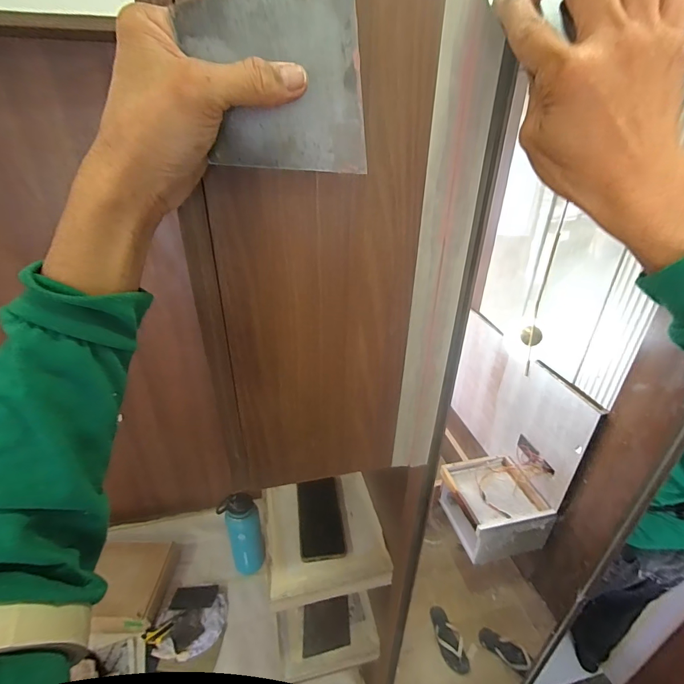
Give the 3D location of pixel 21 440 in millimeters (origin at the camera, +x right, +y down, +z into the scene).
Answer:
(-176, 54, 207)

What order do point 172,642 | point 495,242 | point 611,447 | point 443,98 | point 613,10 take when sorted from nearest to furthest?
point 613,10 < point 443,98 < point 172,642 < point 611,447 < point 495,242

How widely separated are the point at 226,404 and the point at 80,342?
17.9 centimetres

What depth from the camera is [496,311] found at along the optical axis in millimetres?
1986

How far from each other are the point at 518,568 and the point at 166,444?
1818 millimetres

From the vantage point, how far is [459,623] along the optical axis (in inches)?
70.99

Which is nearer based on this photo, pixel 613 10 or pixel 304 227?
pixel 613 10

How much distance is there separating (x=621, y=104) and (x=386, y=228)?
0.552ft

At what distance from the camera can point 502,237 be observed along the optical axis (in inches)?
72.52

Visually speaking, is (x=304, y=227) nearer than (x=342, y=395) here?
Yes

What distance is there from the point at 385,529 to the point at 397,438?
11.39 inches

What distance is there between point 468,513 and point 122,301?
5.643 ft

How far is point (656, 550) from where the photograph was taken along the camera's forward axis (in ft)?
3.406

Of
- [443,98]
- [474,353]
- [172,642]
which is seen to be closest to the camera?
[443,98]

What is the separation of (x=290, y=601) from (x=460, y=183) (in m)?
0.617

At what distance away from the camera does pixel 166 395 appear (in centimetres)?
111.9

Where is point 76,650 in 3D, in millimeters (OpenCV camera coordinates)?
(-159, 184, 224)

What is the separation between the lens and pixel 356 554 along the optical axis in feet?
2.063

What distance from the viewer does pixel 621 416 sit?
1304 mm

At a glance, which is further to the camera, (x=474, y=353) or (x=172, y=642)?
(x=474, y=353)

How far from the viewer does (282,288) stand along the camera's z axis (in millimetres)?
331

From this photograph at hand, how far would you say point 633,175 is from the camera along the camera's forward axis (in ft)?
0.713

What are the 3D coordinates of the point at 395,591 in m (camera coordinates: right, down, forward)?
(0.092, 0.425, 0.641)
